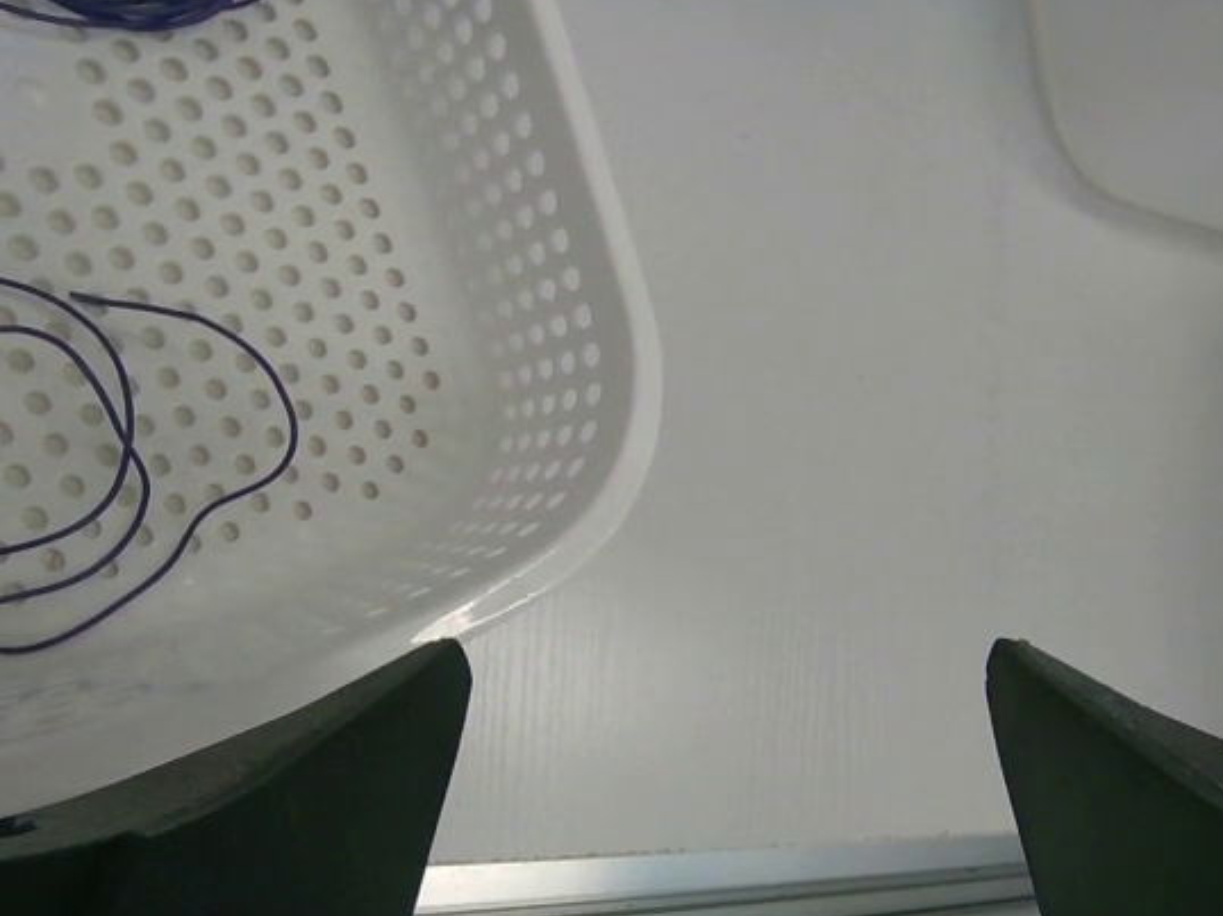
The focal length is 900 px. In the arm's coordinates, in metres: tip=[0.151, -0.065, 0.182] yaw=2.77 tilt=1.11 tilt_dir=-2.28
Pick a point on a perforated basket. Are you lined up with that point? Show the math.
Perforated basket: pixel (512, 380)
Where the gripper would land if lowered vertically: (437, 656)
Error right in the image: about 0.015 m
Error up in the image: about 0.092 m
Image right, in the arm's axes = (cos(yaw), sin(yaw)) = (cos(2.77), sin(2.77)) = (-0.932, 0.363)
Image up, in the arm's axes = (-sin(yaw), cos(yaw)) = (-0.363, -0.932)
Move = error right * image right + error up * image up = 0.015 * (-0.932, 0.363) + 0.092 * (-0.363, -0.932) = (-0.047, -0.080) m
New position = tip + move = (0.151, -0.065) + (-0.047, -0.080) = (0.104, -0.145) m
Length of the move = sqrt((-0.047)^2 + (-0.080)^2) = 0.093 m
Lined up (within 0.02 m)? 0.093 >= 0.02, so no
